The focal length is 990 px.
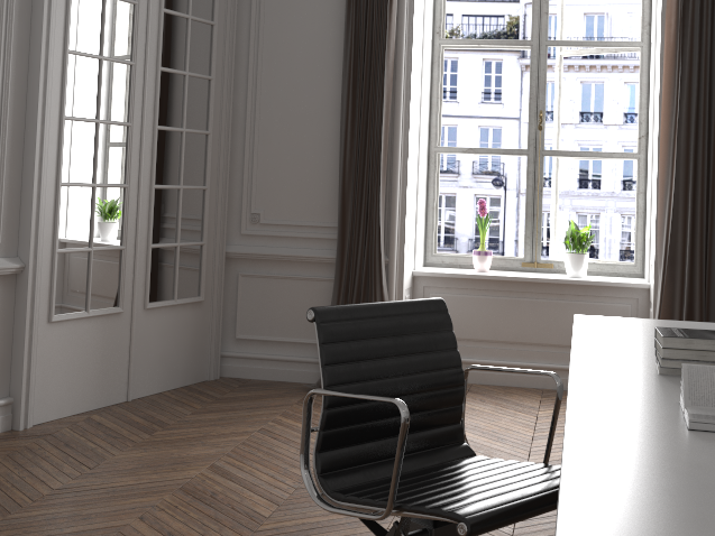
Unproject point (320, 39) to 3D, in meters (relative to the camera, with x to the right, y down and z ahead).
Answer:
(-0.23, -1.42, 6.09)

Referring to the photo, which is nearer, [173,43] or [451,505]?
[451,505]

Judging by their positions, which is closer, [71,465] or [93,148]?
[71,465]

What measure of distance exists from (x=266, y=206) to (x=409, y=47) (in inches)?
52.6

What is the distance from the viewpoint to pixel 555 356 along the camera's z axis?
20.5 ft

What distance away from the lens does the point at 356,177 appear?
19.7 ft

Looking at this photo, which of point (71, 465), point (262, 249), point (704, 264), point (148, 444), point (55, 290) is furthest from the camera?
point (262, 249)

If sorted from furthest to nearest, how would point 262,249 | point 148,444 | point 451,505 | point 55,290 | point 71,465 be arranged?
point 262,249
point 55,290
point 148,444
point 71,465
point 451,505

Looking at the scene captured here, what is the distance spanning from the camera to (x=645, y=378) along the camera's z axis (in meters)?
2.64

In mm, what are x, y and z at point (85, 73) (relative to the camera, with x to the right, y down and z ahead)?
(-1393, -997, 5078)

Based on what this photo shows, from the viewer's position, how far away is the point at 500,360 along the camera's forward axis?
20.8 ft

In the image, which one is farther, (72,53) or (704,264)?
(704,264)

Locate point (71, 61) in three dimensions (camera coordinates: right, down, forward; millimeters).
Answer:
(-1442, -1042, 4985)

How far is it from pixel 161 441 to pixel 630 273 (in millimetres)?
3216

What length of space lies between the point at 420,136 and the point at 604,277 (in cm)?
149

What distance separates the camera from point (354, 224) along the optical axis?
6.05m

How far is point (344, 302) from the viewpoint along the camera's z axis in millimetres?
6058

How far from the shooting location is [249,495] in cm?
405

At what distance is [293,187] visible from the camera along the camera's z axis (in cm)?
620

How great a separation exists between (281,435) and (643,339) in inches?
85.6

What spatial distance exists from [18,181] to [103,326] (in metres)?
0.95

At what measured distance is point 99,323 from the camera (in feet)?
17.6

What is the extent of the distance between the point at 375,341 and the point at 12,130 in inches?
114
